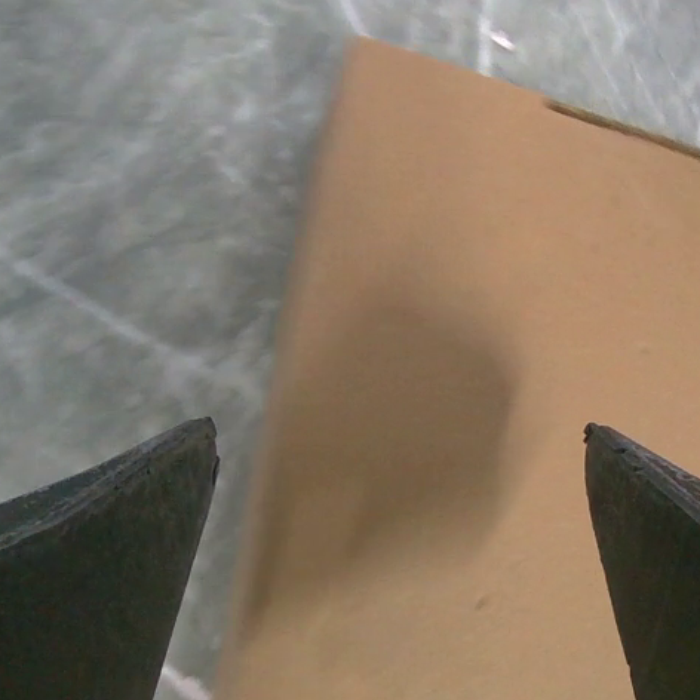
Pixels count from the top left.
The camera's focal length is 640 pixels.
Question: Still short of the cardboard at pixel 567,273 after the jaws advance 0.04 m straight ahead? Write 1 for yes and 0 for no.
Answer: 1

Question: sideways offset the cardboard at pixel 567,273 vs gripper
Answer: right: 0.048 m

